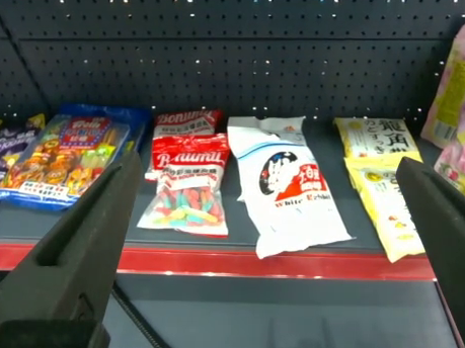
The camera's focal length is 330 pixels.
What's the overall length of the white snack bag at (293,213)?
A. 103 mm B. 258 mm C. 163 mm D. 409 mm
C
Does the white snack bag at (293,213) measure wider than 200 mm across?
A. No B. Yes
A
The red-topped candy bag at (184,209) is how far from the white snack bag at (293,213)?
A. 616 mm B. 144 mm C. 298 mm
B
